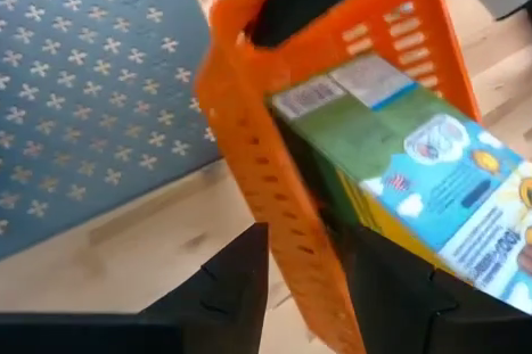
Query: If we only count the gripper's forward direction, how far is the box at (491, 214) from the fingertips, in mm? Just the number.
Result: 15
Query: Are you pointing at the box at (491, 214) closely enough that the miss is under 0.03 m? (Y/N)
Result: N
